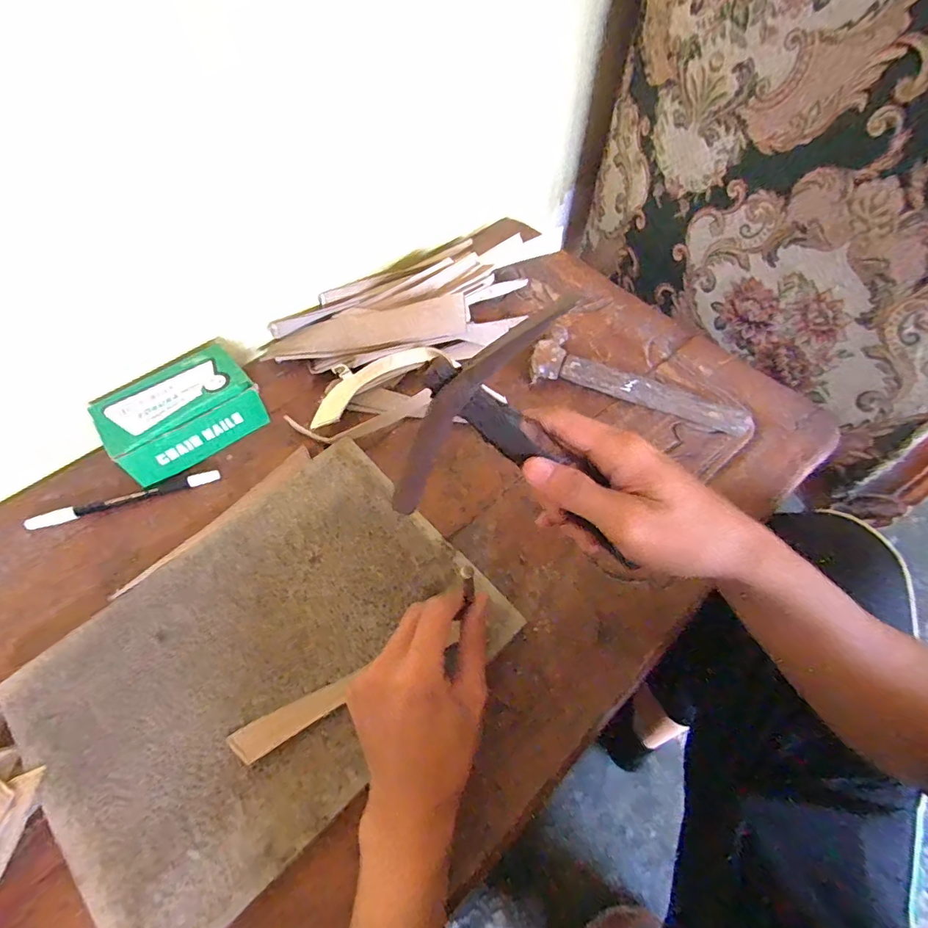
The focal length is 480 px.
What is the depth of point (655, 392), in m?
0.463
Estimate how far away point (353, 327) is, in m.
0.479
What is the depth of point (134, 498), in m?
0.401
